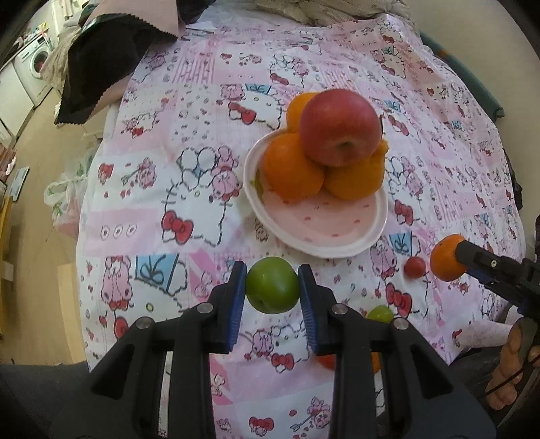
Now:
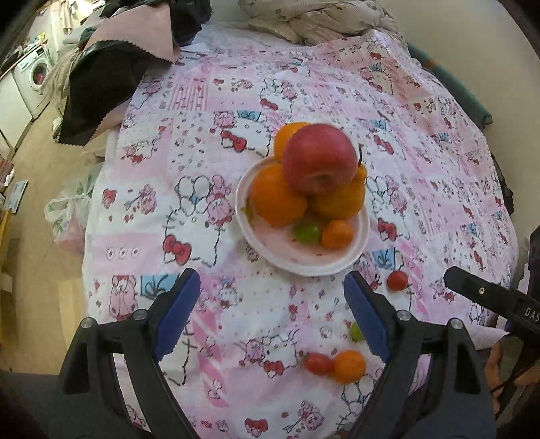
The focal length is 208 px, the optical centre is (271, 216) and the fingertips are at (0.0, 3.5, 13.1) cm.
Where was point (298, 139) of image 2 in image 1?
[318, 103]
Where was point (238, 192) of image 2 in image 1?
[247, 164]
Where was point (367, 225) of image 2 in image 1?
[385, 205]
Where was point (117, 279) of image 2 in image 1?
[111, 260]
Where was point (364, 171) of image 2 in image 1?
[385, 145]
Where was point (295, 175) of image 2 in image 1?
[314, 141]
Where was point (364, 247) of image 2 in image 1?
[383, 228]
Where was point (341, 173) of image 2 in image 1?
[364, 142]
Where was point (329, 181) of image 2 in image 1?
[350, 151]
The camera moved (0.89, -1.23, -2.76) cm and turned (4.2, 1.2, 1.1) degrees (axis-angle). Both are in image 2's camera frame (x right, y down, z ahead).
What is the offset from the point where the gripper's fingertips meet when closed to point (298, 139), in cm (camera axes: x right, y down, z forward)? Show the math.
Same point in image 1: (318, 103)
Lens distortion: too large to triangulate
Estimated depth ≈ 19.6 cm
Right of the camera ≈ 2.7 cm
Down from the camera ≈ -7.6 cm
Offset = (right, down, depth) - fingertips = (2.7, -7.6, 19.6) - (0.0, 3.5, 13.1) = (2.7, -11.1, 6.5) cm
Between the fingers? no
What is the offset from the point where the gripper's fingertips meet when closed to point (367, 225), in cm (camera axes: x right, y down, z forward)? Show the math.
Same point in image 1: (385, 205)
Lens distortion: too large to triangulate
Estimated depth ≈ 29.1 cm
Right of the camera ≈ 14.6 cm
Down from the camera ≈ 1.4 cm
Offset = (right, down, depth) - fingertips = (14.6, 1.4, 29.1) - (0.0, 3.5, 13.1) = (14.6, -2.1, 16.0) cm
Between the fingers? no
